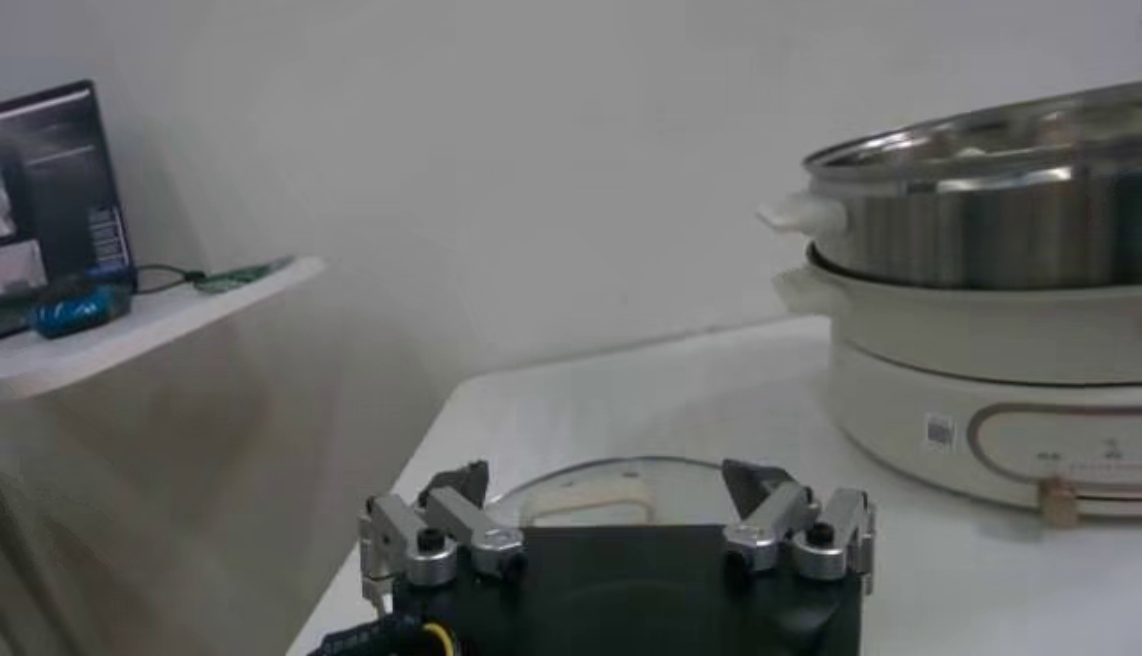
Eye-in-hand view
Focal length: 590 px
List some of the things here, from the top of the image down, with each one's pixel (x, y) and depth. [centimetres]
- laptop: [61, 216], 70.9 cm
- white electric cooker: [976, 275], 31.7 cm
- glass pot lid: [641, 489], 36.2 cm

